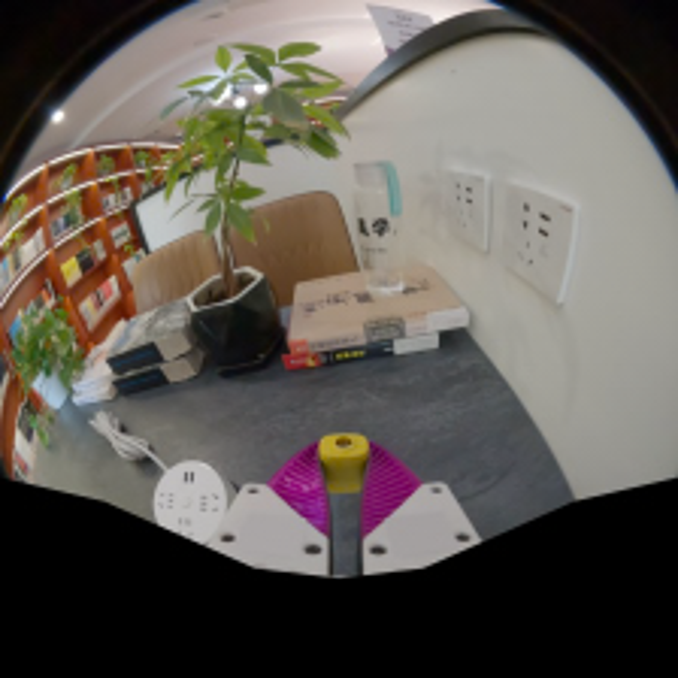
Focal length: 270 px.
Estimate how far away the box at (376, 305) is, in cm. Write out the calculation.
Real span ≈ 23.1 cm
Endpoints: (291, 320), (452, 293)
Span in pixels = √((452 - 291)² + (320 - 293)²) = 163 px
Depth = focal length × real span / span in pixels = 270 × 23.1 / 163 = 38.3 cm
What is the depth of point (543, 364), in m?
0.201
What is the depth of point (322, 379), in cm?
33.4
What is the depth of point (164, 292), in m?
0.798
